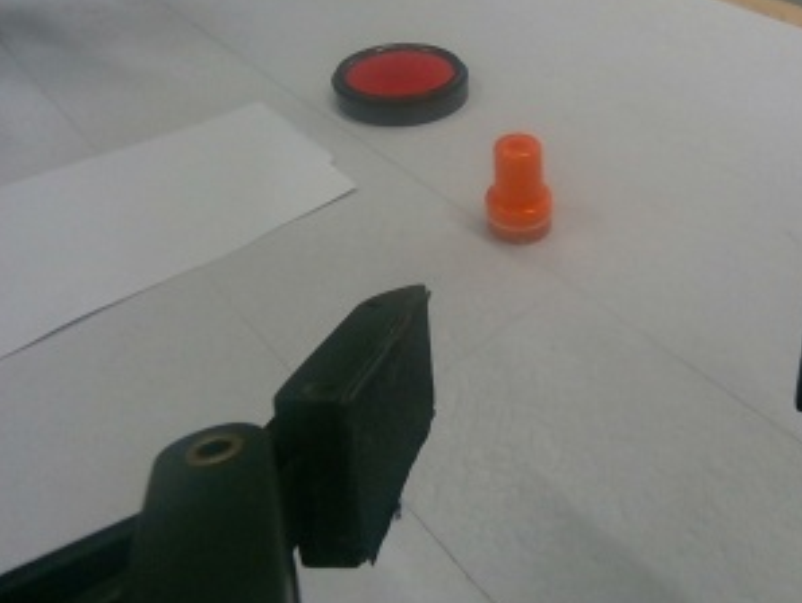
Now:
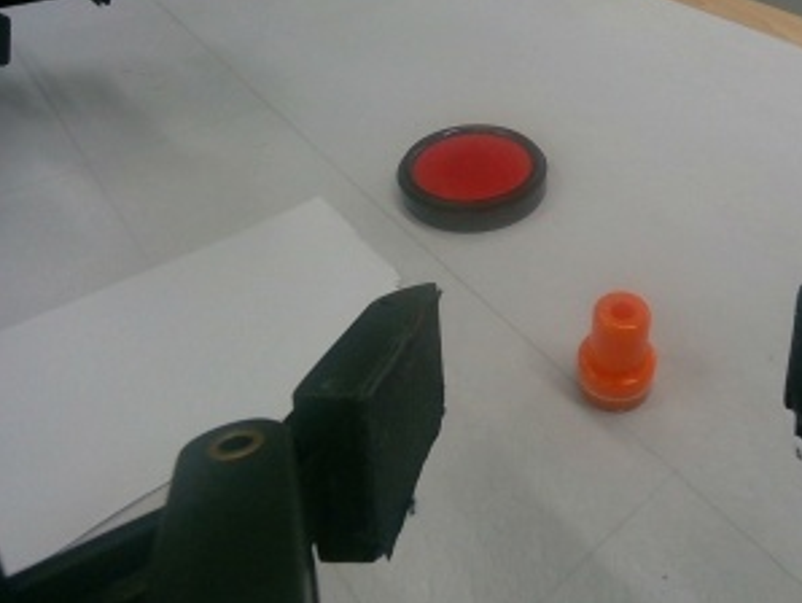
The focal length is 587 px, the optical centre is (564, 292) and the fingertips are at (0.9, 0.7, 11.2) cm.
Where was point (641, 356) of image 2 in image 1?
[538, 190]
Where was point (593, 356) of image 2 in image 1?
[496, 193]
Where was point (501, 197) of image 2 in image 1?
[425, 95]
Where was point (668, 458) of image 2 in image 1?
[565, 275]
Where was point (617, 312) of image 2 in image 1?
[512, 146]
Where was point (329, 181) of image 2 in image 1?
[269, 91]
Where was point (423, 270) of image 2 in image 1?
[355, 154]
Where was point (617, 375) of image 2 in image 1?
[517, 206]
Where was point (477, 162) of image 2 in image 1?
[404, 70]
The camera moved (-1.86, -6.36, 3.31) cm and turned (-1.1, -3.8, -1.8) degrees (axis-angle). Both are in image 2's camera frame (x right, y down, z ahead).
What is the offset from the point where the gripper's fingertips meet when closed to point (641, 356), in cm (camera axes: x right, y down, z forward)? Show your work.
Match in image 1: (538, 190)
Lens distortion: small
Without the rotation = (538, 190) rotated by (1.1, 3.8, 1.8) degrees = (580, 178)
Disparity in y = 178 - 356 = -178 px
Pixels from centre = 178 - 292 = -114 px
Depth = (focal length × move down - pixels from centre × move ahead) / disparity = (587 × (-6.36) - (-114) × 3.31) / (-178) = (-3733.32 - (-377.34)) / (-178) = -3355.98 / (-178) = 18.9 cm
Right of the camera = (x - centre x) × depth / focal length = (641 - 564) × 18.9 / 587 = 2.5 cm
Down from the camera = (y - centre y) × depth / focal length = (356 - 292) × 18.9 / 587 = 2.1 cm
From the fingertips = (right, down, depth) - fingertips = (2.5, 2.1, 18.9) - (0.9, 0.7, 11.2) = (1.6, 1.4, 7.7) cm
If I closed now, would that point be between the fingertips? no
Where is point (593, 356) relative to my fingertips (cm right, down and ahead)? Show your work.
Match in image 1: (496, 193)
Lens distortion: small
Without the rotation = (496, 193) rotated by (1.1, 3.8, 1.8) degrees = (538, 180)
Disparity in y = 180 - 356 = -176 px
Pixels from centre = 180 - 292 = -112 px
Depth = (focal length × move down - pixels from centre × move ahead) / disparity = (587 × (-6.36) - (-112) × 3.31) / (-176) = (-3733.32 - (-370.72)) / (-176) = -3362.6 / (-176) = 19.1 cm
Right of the camera = (x - centre x) × depth / focal length = (593 - 564) × 19.1 / 587 = 0.9 cm
Down from the camera = (y - centre y) × depth / focal length = (356 - 292) × 19.1 / 587 = 2.1 cm
From the fingertips = (right, down, depth) - fingertips = (0.9, 2.1, 19.1) - (0.9, 0.7, 11.2) = (0.0, 1.4, 7.9) cm
If I closed now, would that point be between the fingertips? no
